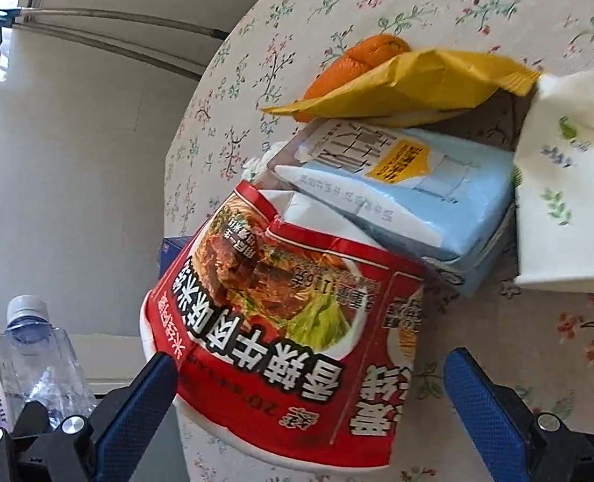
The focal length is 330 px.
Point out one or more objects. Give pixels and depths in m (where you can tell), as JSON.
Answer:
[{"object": "light blue packet", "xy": [404, 198], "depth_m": 0.113}, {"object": "yellow wrapper", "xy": [415, 80], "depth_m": 0.102}, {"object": "orange peel", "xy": [366, 58], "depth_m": 0.168}, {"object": "red instant-noodle cup", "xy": [286, 332], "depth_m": 0.106}, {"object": "table", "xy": [587, 391]}]

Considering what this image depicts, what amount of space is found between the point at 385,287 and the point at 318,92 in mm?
145

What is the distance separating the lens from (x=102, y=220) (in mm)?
562

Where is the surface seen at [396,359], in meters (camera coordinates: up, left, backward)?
(-0.044, -0.037, -0.114)

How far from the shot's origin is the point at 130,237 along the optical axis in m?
0.588

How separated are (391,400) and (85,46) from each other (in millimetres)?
1009

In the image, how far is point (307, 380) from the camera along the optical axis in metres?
0.102

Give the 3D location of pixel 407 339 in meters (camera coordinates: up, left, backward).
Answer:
(-0.037, -0.042, -0.117)

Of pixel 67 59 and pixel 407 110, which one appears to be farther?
pixel 67 59

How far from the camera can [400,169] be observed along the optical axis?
0.409 feet

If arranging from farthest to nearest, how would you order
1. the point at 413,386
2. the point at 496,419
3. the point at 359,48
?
1. the point at 359,48
2. the point at 413,386
3. the point at 496,419

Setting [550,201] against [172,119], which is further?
[172,119]

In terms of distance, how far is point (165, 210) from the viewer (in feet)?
1.591

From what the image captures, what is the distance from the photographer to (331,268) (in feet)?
0.355

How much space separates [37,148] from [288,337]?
70.5 cm

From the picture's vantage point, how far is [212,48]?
0.872m

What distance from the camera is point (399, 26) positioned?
17.8 centimetres
